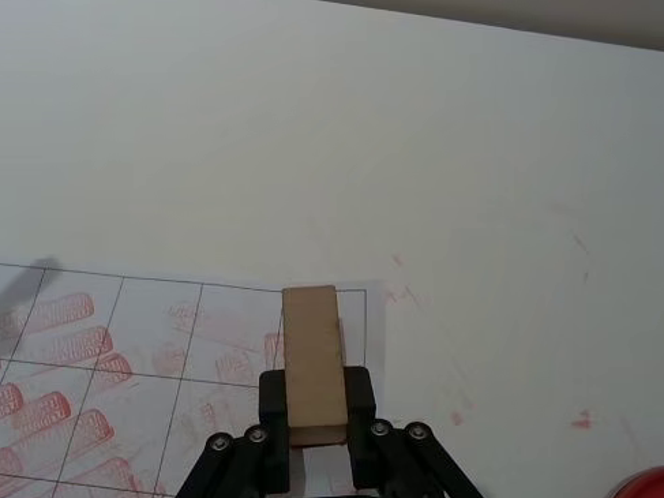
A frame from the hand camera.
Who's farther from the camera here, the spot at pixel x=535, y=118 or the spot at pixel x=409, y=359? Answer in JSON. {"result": "spot at pixel x=535, y=118"}
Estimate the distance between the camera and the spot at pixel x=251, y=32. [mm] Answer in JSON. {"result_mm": 249}
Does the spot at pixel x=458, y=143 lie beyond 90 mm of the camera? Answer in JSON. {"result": true}
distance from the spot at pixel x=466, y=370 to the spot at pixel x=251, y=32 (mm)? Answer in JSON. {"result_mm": 177}
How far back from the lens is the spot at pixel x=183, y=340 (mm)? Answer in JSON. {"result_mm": 189}
